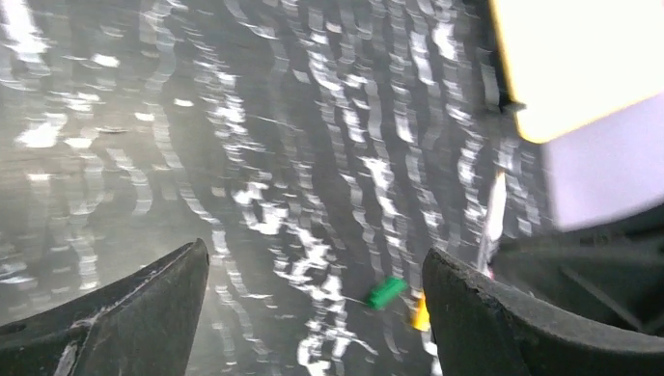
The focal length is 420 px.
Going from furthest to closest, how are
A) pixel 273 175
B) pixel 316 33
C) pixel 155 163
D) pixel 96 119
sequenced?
pixel 316 33, pixel 273 175, pixel 155 163, pixel 96 119

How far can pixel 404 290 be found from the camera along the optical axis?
1.350 feet

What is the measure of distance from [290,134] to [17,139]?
0.564 feet

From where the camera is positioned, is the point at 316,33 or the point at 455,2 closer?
the point at 316,33

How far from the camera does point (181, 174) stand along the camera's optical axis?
259 millimetres

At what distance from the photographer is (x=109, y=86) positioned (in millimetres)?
231

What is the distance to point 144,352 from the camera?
0.095 metres

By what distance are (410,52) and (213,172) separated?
0.252 metres

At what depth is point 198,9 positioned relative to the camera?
270mm

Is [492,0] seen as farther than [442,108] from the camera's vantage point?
Yes

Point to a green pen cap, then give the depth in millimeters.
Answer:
(386, 292), 380 millimeters

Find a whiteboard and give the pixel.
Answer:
(582, 44)

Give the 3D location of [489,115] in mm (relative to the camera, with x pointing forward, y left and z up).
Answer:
(538, -199, 92)

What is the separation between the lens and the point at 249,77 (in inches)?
11.63

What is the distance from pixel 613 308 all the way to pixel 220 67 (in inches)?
10.82

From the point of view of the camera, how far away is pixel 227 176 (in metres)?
0.281

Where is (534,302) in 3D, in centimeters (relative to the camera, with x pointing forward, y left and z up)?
(9.3, -4.5, -2.6)

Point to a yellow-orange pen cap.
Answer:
(420, 312)

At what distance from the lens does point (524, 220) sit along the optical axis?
23.76 inches
